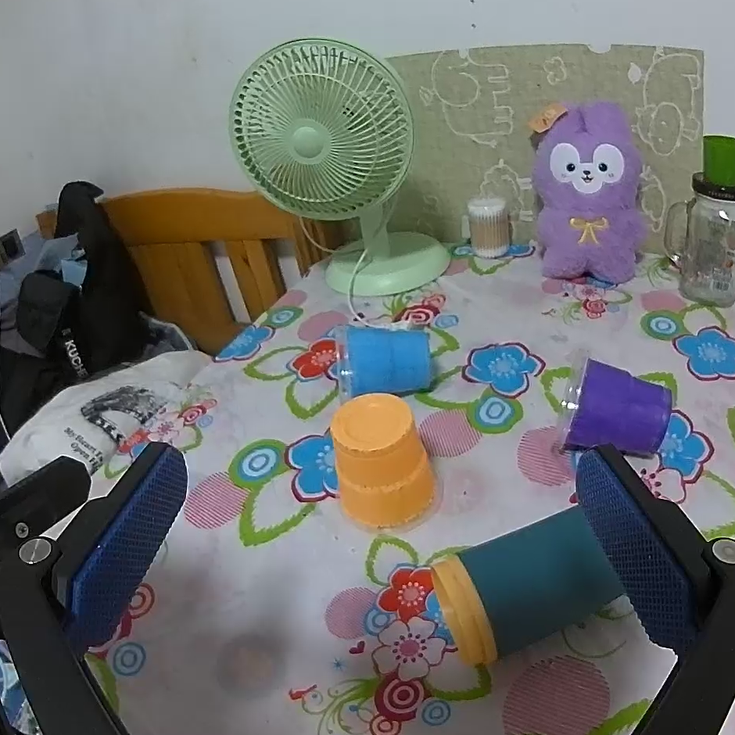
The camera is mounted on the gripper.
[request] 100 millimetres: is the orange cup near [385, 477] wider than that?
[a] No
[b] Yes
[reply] a
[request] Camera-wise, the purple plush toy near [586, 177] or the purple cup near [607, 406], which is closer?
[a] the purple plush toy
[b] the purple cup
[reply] b
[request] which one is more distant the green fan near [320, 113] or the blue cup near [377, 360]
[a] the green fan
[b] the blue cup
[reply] a
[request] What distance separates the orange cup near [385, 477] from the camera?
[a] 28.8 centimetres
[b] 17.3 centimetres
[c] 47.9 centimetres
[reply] a
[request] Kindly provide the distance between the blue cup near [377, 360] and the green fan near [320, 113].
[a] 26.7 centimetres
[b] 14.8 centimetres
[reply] a
